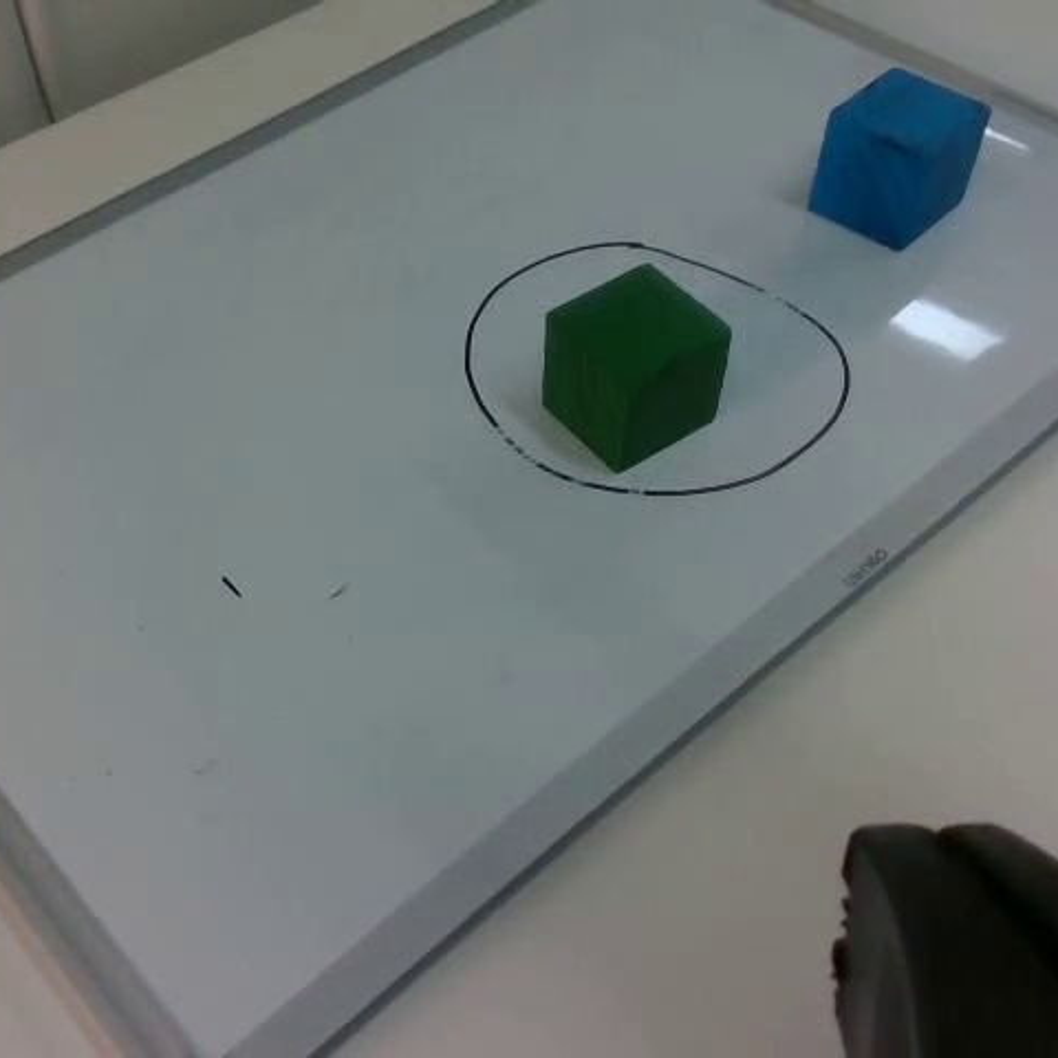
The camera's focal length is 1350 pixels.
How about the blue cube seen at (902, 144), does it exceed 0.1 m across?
No.
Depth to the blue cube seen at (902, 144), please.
56.9 cm.
